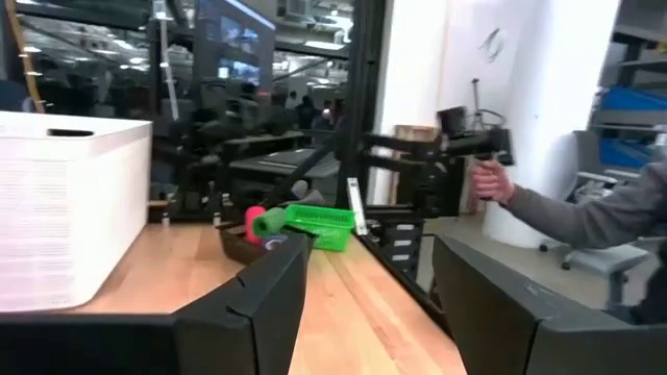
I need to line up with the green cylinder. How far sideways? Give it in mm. Roughly 117 mm to the left.
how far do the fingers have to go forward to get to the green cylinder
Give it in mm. Around 385 mm forward.
